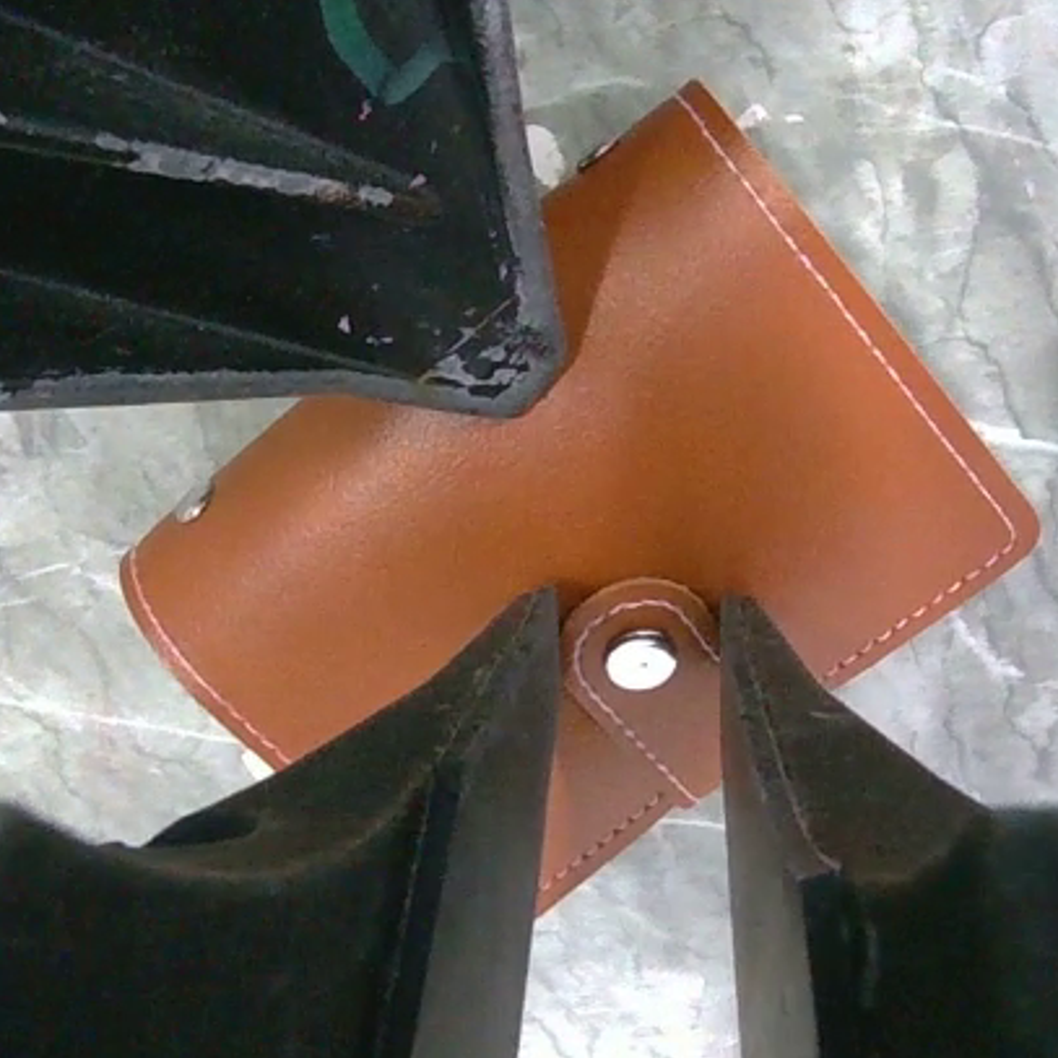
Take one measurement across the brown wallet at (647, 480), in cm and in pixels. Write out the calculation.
True size ≈ 10.2 cm
Endpoints: (280, 763), (875, 305)
Apparent size = sqrt((875 - 280)^2 + (763 - 305)^2) = 751 px
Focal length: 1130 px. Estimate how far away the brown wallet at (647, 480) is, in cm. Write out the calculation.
Distance from the camera = focal length * true size / apparent size = 1130 * 10.2 / 751 = 15.3 cm
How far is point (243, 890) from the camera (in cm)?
4.3
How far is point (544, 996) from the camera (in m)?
0.201
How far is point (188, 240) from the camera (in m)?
0.102
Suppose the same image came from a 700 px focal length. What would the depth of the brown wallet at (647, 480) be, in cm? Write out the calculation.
Distance from the camera = focal length * true size / apparent size = 700 * 10.2 / 751 = 9.5 cm
